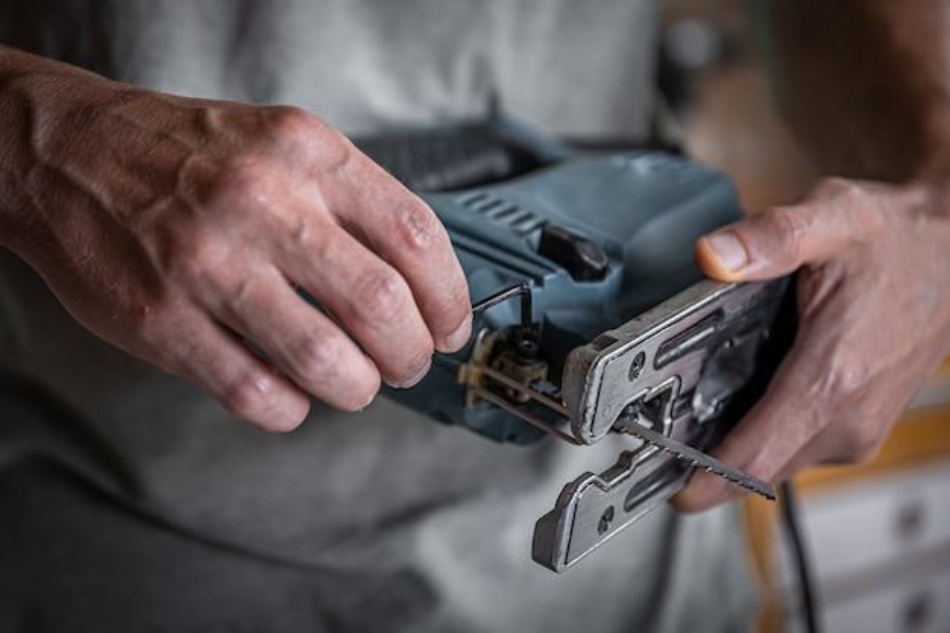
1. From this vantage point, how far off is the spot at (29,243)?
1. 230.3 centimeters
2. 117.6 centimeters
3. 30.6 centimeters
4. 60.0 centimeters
4
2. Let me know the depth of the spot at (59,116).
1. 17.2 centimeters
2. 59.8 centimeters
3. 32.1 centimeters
2
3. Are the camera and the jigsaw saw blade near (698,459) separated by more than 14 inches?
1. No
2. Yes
2
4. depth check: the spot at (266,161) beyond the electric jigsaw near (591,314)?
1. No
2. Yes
1
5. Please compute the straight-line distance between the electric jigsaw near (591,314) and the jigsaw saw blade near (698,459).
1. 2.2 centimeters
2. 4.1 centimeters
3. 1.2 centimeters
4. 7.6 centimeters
4
